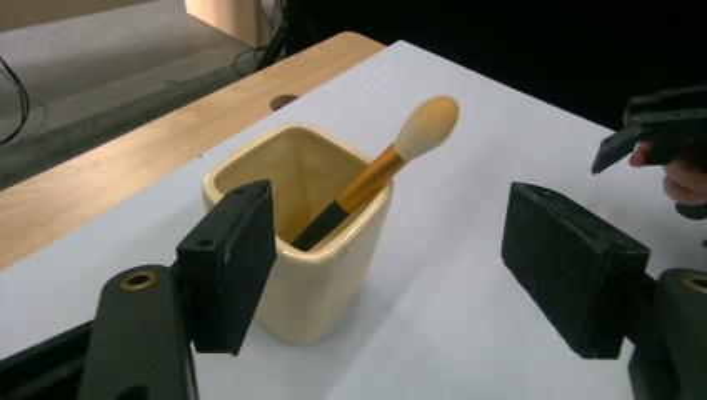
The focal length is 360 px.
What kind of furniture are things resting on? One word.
Table
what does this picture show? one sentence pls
A view between two open black gripper jaws of a cream cup holding a soft-bristled brush on a white surface.
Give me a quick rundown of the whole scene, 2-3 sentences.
A cream cup with a makeup-style brush standing in it sits on a white-covered surface with a wood-look edge. Two black gripper jaws are in the foreground, open on either side of the view. At the right edge, a hand is next to another black device.
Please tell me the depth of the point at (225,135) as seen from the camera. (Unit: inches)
16.0 inches.
